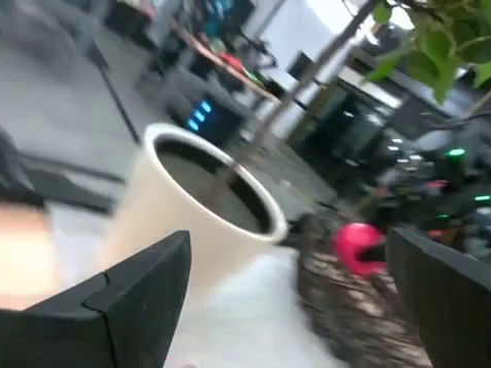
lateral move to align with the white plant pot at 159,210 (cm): left by 8
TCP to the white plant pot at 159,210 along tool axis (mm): 107
